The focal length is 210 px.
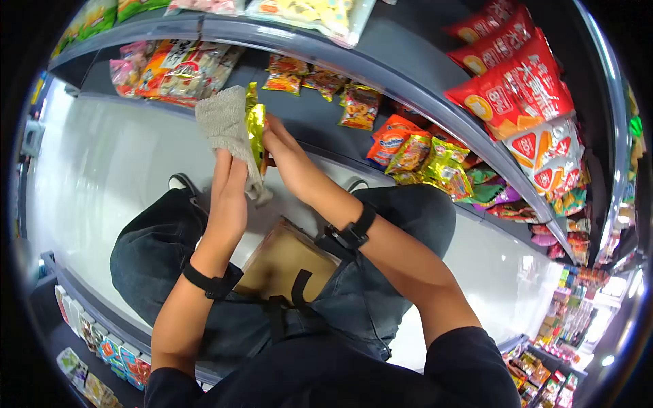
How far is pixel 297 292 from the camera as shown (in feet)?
1.626

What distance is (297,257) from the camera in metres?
0.501

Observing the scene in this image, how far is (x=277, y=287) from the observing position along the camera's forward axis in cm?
49.3

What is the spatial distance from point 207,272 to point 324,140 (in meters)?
0.560

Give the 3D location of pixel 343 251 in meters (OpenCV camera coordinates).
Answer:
(0.017, 0.073, 0.319)

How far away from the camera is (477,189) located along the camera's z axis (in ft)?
2.161

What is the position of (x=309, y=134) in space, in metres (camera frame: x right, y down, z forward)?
(-0.077, -0.232, 0.664)

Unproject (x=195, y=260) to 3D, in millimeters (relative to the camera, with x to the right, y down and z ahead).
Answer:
(-177, 73, 220)

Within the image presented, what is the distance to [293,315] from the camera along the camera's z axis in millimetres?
416

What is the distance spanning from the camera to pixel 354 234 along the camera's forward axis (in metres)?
0.280

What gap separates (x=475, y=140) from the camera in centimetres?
33.2

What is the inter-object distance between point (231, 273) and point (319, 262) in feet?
0.875

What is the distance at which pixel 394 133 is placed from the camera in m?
0.541

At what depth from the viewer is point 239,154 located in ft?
0.669

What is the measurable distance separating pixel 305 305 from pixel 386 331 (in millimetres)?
203

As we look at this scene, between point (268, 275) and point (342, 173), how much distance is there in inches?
20.09
